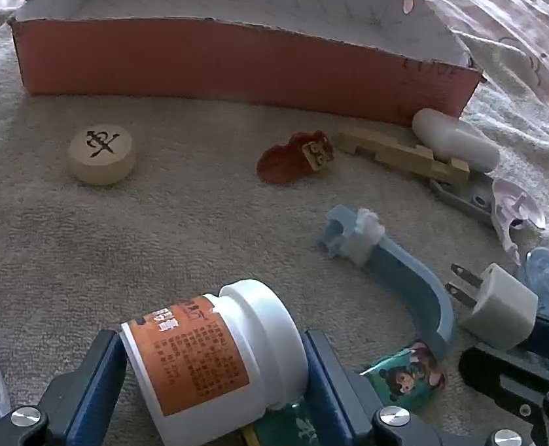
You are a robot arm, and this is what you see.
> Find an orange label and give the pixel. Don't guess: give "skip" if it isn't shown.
<219, 372>
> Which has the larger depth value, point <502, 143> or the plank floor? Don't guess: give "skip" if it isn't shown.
skip
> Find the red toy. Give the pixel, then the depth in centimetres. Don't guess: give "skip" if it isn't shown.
<294, 165>, 19 cm
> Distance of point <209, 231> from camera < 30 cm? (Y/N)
Y
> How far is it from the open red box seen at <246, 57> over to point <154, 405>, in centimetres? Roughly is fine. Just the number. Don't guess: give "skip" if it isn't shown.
17
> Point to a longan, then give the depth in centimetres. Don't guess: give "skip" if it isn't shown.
skip
